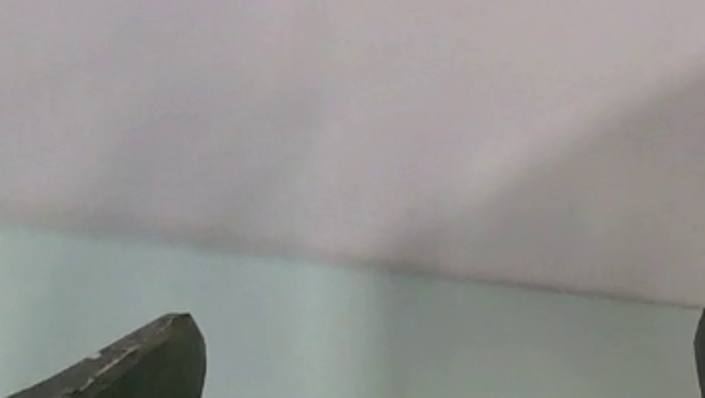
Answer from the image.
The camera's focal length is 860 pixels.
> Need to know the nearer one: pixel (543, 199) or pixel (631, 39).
pixel (631, 39)
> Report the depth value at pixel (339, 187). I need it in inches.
33.8
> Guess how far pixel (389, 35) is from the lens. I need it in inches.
29.5
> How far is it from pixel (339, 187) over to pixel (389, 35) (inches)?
6.9
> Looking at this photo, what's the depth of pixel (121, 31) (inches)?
29.2
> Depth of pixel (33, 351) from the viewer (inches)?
30.3
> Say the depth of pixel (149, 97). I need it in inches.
31.0
